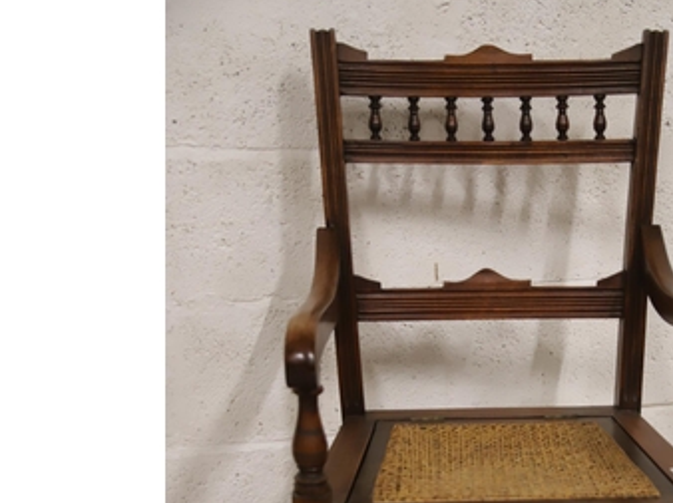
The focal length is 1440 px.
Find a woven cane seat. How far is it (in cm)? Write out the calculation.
Pixel: (506, 464)
Edges: (381, 464), (648, 478)
Apparent span = √((648 - 381)² + (478 - 464)²) = 267 px
Real span ≈ 39.2 cm
Distance from the camera = focal length · real span / apparent span = 1440 · 39.2 / 267 = 211.4 cm
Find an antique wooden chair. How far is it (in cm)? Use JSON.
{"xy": [506, 480], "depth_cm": 203.8}
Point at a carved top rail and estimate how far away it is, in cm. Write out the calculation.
Pixel: (486, 76)
Edges: (339, 76), (638, 76)
Apparent span = 638 - 339 = 299 px
Real span ≈ 46.1 cm
Distance from the camera = focal length · real span / apparent span = 1440 · 46.1 / 299 = 222.0 cm
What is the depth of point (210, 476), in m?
2.488
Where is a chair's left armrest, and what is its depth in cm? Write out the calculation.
Pixel: (313, 317)
Edges: (295, 390), (333, 229)
Apparent span = √((333 - 295)² + (390 - 229)²) = 165 px
Real span ≈ 21.6 cm
Distance from the camera = focal length · real span / apparent span = 1440 · 21.6 / 165 = 188.5 cm
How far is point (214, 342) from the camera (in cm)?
243.1
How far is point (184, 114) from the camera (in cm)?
232.0
